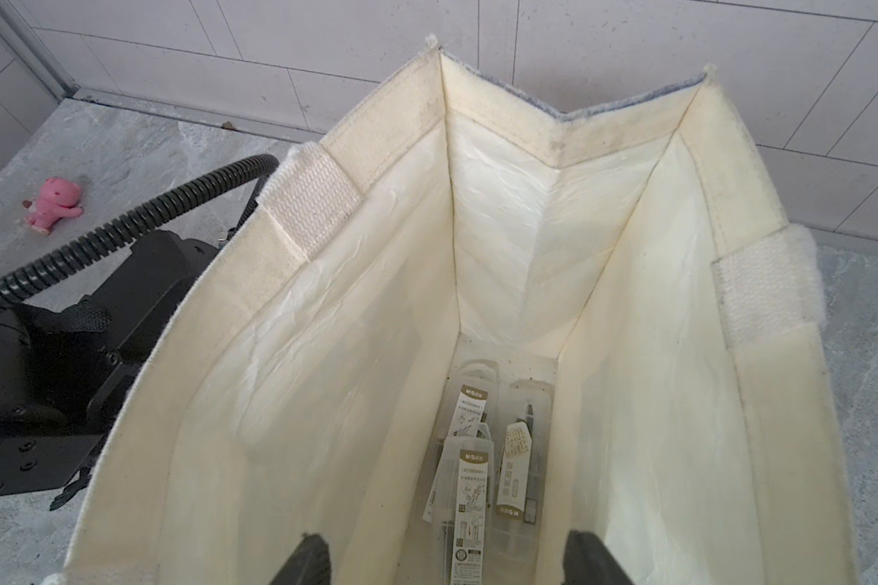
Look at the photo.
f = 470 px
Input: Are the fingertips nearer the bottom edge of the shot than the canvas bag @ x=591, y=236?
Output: yes
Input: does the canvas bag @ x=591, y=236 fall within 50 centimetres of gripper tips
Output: yes
